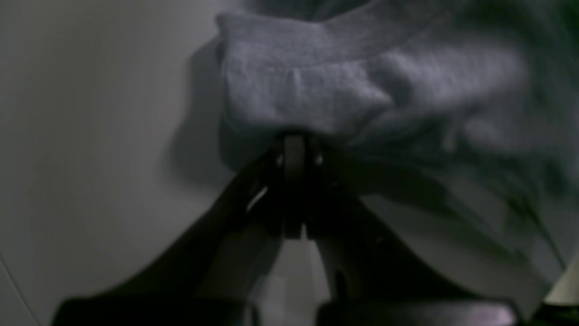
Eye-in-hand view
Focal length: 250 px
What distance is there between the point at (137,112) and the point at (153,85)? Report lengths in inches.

0.6 inches.

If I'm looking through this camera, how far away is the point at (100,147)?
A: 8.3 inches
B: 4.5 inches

B

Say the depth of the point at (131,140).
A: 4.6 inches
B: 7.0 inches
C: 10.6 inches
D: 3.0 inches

A

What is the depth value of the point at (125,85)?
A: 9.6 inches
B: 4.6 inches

B

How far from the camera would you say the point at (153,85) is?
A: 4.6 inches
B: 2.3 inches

A

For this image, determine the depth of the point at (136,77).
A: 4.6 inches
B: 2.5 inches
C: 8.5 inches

A

